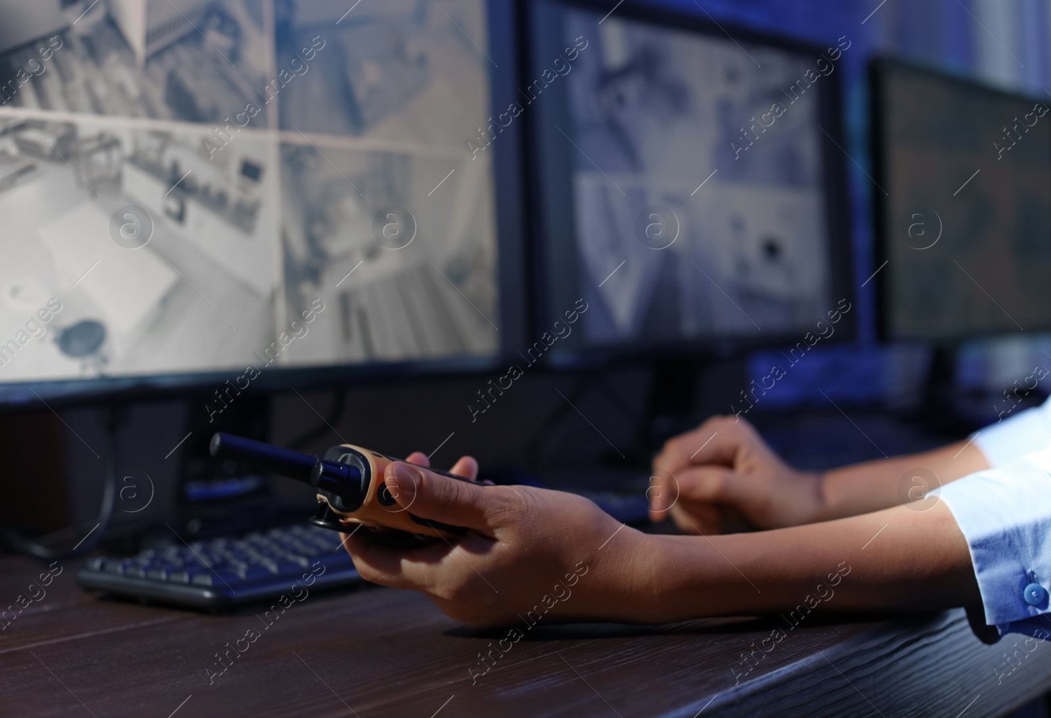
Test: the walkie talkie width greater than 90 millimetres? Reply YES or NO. NO.
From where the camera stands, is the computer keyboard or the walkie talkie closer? walkie talkie
